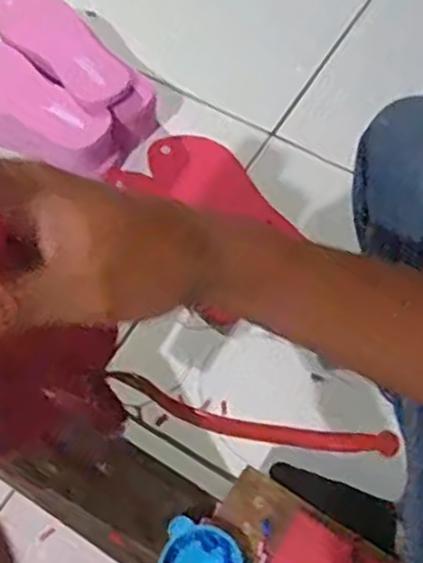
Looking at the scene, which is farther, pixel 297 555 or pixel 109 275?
pixel 297 555

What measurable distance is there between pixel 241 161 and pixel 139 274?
0.643 m

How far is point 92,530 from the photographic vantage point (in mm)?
675

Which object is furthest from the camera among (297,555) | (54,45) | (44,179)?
(54,45)

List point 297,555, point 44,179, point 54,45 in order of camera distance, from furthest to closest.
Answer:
point 54,45, point 297,555, point 44,179

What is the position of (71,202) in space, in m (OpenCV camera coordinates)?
(-0.051, -0.029, 0.267)

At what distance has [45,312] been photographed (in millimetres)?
258

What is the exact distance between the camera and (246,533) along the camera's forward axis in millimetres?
647

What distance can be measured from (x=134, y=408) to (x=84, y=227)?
0.540 meters

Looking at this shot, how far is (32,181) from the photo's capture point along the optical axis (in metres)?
0.262

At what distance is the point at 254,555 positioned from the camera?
2.093ft

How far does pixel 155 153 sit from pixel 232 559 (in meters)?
0.490

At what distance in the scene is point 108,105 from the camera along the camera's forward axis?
2.782ft

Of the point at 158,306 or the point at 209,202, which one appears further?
the point at 209,202

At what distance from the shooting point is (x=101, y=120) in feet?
2.766

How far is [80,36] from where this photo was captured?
880 mm

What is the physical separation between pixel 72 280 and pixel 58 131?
0.618 metres

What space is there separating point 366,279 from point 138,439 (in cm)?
46.5

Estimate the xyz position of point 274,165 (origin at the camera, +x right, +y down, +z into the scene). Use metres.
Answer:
(0.080, -0.147, 0.897)

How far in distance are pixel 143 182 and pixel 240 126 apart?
145 mm

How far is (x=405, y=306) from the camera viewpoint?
0.344 m

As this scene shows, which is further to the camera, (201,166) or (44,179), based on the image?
(201,166)

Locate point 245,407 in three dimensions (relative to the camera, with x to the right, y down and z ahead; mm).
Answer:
(38, 135, 786)
